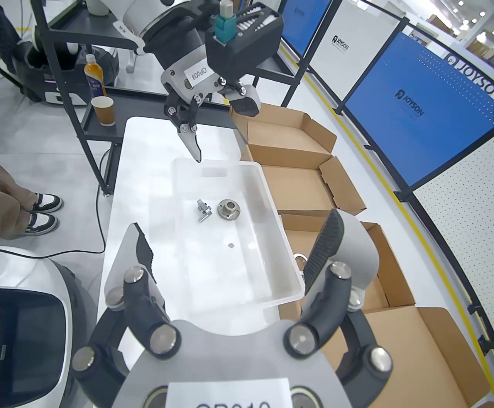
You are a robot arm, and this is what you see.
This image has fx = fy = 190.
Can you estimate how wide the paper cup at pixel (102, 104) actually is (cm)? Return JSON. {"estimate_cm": 6.7}
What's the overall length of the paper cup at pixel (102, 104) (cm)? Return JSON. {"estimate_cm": 10.7}
